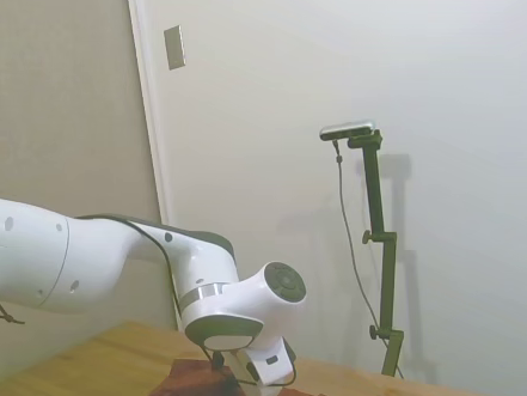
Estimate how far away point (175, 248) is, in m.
0.667
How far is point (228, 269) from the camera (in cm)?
68.4
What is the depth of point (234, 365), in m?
0.815
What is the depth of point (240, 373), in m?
0.804
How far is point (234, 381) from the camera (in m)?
0.846
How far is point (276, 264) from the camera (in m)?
0.661
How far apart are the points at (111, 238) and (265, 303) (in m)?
0.231
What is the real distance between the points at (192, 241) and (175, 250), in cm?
3.4
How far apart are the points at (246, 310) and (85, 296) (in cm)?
23.7
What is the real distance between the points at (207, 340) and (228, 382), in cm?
25.6
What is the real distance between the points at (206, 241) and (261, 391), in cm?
25.8
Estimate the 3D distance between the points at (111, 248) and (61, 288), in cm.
7.3
